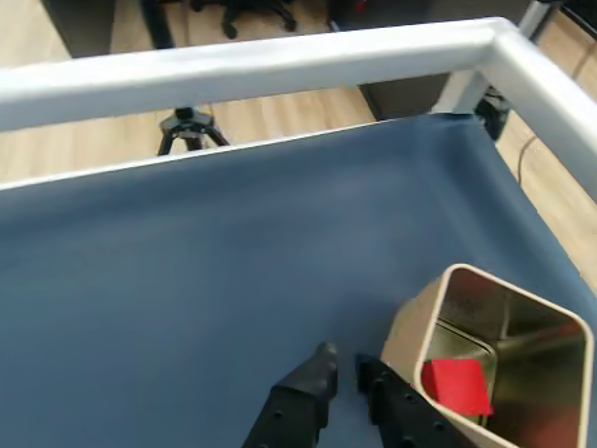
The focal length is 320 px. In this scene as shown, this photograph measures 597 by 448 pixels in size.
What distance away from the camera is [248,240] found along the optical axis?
24.1 cm

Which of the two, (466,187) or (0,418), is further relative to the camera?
(466,187)

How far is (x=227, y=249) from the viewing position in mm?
236

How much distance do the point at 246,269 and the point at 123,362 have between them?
96mm

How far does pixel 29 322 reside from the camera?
206 mm

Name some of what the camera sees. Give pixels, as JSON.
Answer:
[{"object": "white frame rail", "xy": [212, 69]}, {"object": "cube", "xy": [456, 386]}, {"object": "container", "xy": [404, 339]}]

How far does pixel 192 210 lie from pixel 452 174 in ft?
0.714

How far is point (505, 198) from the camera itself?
266 mm

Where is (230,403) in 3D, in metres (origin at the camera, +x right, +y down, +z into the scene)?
(-0.041, 0.110, 0.194)

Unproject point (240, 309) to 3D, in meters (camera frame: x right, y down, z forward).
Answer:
(-0.040, 0.059, 0.219)

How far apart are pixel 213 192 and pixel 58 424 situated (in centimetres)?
17.4

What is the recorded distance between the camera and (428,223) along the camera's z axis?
0.261 metres

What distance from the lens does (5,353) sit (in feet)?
0.649

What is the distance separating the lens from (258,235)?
0.243 metres

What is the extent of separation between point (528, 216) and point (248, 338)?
0.762 ft

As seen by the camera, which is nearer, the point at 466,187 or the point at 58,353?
the point at 58,353

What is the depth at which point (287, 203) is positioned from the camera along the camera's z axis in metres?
0.256
